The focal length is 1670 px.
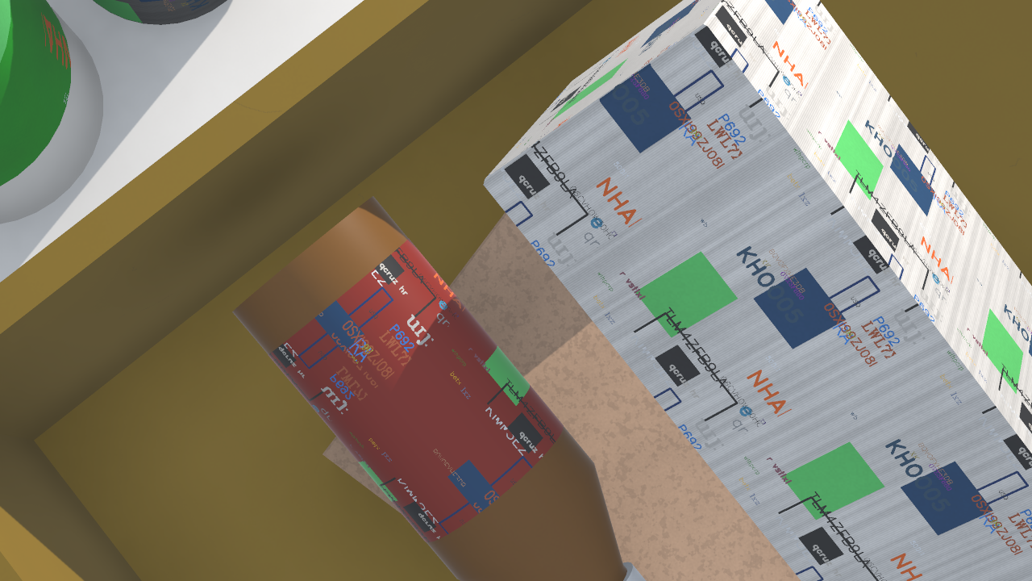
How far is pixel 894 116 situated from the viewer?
41.4cm

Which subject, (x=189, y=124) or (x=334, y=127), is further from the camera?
(x=189, y=124)

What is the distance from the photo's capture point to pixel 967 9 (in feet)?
1.783

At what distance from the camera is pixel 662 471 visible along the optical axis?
0.488m

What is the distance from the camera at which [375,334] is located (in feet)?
1.419

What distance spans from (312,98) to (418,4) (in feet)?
0.118

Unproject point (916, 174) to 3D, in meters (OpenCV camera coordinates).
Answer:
(0.097, -0.028, 0.405)

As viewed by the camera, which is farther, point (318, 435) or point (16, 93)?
point (318, 435)

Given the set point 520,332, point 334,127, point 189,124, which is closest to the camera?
point 334,127

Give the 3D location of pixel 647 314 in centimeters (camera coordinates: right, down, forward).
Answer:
(3.1, 0.6, 39.1)

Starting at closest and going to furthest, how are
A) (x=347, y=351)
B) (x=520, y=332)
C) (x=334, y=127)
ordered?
(x=347, y=351) → (x=334, y=127) → (x=520, y=332)

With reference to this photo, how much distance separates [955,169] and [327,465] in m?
0.221

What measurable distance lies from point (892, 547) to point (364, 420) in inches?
5.45

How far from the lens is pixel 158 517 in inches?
20.48

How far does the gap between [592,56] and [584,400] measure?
0.119 metres

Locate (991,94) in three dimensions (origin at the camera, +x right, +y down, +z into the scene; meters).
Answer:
(0.154, -0.063, 0.539)

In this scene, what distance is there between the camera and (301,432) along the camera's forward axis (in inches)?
20.63

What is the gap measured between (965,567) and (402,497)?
146 millimetres

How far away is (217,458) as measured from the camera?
523 mm

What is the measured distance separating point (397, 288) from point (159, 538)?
139mm

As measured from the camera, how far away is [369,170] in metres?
0.530

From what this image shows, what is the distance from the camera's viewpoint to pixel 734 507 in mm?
487

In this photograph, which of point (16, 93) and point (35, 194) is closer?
point (16, 93)
